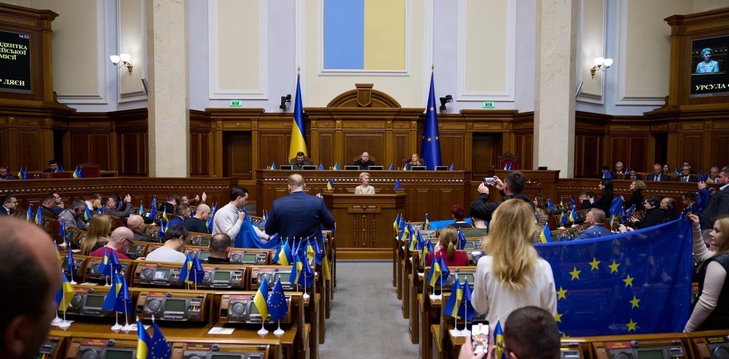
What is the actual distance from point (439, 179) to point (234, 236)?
6221 mm

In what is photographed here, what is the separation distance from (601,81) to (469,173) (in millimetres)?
6784

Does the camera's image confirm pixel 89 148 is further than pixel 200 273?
Yes

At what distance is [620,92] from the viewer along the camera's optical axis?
1531 centimetres

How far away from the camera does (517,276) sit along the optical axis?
2.36 meters

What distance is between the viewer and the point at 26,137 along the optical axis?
14492mm

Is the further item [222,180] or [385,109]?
[385,109]

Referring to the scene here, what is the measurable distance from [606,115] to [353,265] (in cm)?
1046

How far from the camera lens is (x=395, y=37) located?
1537cm

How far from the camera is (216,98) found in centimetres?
1520

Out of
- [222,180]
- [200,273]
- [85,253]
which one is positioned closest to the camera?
[200,273]

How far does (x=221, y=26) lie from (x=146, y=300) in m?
13.3

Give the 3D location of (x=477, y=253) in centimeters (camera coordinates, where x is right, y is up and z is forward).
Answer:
(114, -75, 495)

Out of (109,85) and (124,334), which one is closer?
(124,334)

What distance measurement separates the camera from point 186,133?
45.4 feet

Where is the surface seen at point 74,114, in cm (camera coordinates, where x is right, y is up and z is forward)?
(-918, 206, 1555)

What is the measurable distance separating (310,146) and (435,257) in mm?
11187

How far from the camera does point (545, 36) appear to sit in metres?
13.8

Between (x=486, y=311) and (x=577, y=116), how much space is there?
42.7 feet

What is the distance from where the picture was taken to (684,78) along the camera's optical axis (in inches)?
576

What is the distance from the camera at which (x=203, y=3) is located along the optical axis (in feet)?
49.2

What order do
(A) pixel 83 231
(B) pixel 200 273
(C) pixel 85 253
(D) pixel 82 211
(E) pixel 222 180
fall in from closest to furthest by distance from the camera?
1. (B) pixel 200 273
2. (C) pixel 85 253
3. (A) pixel 83 231
4. (D) pixel 82 211
5. (E) pixel 222 180

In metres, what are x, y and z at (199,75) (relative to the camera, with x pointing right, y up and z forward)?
(-5.06, 3.17, 15.01)
